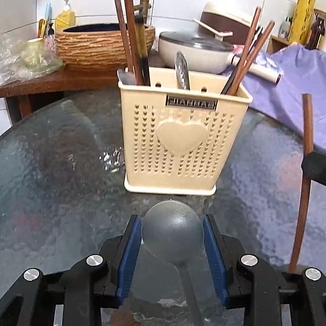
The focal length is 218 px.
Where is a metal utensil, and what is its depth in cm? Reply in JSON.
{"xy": [183, 71], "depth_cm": 25.2}
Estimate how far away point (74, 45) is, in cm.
56.6
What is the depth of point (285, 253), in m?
0.25
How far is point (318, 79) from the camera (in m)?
0.72
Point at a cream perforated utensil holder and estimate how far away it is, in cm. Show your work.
Location: (185, 142)
Endpoints: (123, 128), (236, 135)
Size in pixels = √((236 - 123)² + (135 - 128)²) = 113 px
Physical size ≈ 13.0 cm
Depth = focal length × physical size / size in pixels = 218 × 13.0 / 113 = 25.1 cm
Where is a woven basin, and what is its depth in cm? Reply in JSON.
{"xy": [103, 46], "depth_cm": 58.0}
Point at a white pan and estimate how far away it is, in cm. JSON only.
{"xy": [195, 51], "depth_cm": 63.1}
